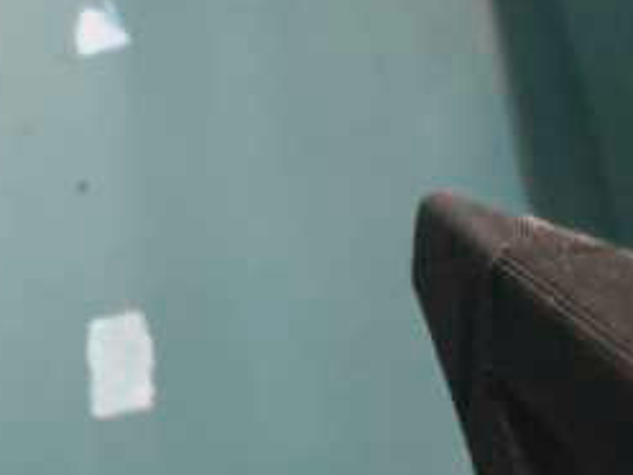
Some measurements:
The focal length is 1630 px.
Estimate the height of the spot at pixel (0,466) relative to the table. Its height is 0 millimeters.
